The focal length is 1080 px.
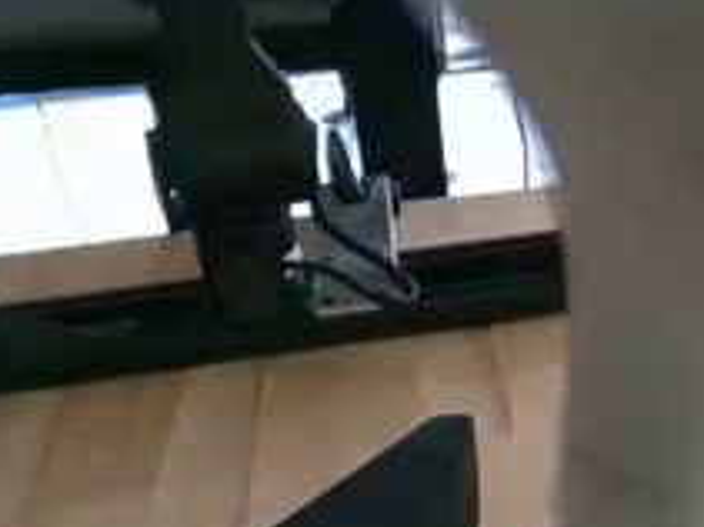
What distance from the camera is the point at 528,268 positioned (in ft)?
2.21

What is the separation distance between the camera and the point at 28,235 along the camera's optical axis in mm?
2607

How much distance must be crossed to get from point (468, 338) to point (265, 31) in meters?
0.39

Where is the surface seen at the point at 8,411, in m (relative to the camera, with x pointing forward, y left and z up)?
(0.641, 0.180, -0.081)

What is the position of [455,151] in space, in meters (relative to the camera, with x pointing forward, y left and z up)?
(0.955, -0.094, 0.098)

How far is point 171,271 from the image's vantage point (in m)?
0.73

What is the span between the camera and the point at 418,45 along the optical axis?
917mm

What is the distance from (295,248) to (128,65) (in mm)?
337

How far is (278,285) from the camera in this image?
647 mm

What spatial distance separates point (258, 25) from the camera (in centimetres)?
91.0

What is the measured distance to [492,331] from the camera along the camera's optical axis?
2.087ft

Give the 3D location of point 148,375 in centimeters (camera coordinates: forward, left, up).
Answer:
(65.3, 11.0, -6.4)

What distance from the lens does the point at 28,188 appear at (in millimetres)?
2908

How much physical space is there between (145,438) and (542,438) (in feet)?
0.68

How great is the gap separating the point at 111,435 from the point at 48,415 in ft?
0.15

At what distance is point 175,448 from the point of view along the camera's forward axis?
586 millimetres
